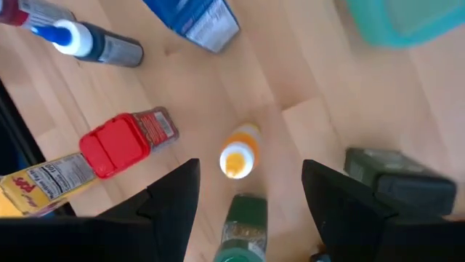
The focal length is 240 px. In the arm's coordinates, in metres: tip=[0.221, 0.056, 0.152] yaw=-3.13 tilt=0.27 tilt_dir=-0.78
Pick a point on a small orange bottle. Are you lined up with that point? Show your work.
Small orange bottle: at (240, 157)
Going straight down, the gripper lands at: (268, 121)
Error right in the image ≈ -0.017 m
Error up in the image ≈ -0.016 m
Image right, in the arm's axes = (cos(yaw), sin(yaw)) = (cos(-3.13), sin(-3.13)) = (-1.000, -0.012)
Image up, in the arm's axes = (-sin(yaw), cos(yaw)) = (0.012, -1.000)
Move = error right · image right + error up · image up = -0.017 · (-1.000, -0.012) + (-0.016) · (0.012, -1.000) = (0.017, 0.016) m
Goal = tip + move = (0.221, 0.056) + (0.017, 0.016) = (0.238, 0.072) m
Length of the move = √(0.017² + 0.016²) = 0.023 m
Lined up (within 0.02 m)? 0.023 ≥ 0.02, so no
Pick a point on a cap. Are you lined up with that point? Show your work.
Cap: at (113, 145)
Going straight down, the gripper lands at: (268, 121)
Error right in the image ≈ -0.138 m
Error up in the image ≈ -0.016 m
Image right, in the arm's axes = (cos(yaw), sin(yaw)) = (cos(-3.13), sin(-3.13)) = (-1.000, -0.012)
Image up, in the arm's axes = (-sin(yaw), cos(yaw)) = (0.012, -1.000)
Move = error right · image right + error up · image up = -0.138 · (-1.000, -0.012) + (-0.016) · (0.012, -1.000) = (0.138, 0.018) m
Goal = tip + move = (0.221, 0.056) + (0.138, 0.018) = (0.359, 0.074) m
Length of the move = √(0.138² + 0.018²) = 0.139 m
Lined up (within 0.02 m)? 0.139 ≥ 0.02, so no
